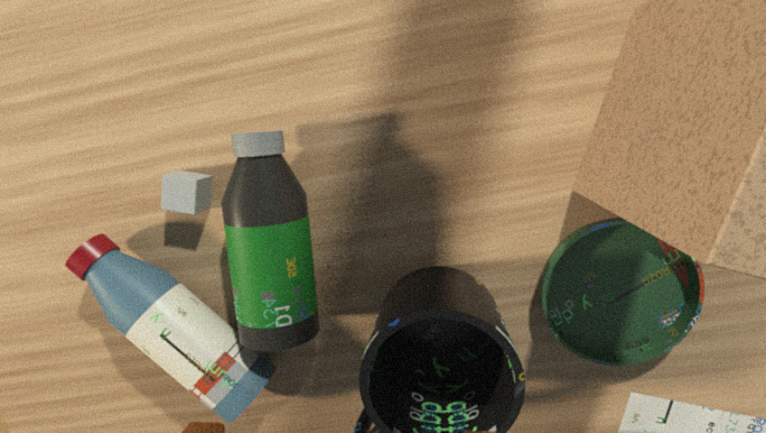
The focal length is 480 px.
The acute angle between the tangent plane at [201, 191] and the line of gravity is 0°.
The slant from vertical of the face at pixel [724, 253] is 90°.
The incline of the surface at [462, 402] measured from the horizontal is 88°.
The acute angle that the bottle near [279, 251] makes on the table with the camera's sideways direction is 86°.
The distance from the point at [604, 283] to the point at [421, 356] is 13 centimetres.
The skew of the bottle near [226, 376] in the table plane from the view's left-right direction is 43°.
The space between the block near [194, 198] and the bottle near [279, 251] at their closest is 2 centimetres.
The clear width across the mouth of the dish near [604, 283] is 9 centimetres.
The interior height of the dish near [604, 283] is 1 centimetre.
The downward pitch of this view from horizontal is 76°.
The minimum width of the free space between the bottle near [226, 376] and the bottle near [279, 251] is 1 centimetre.
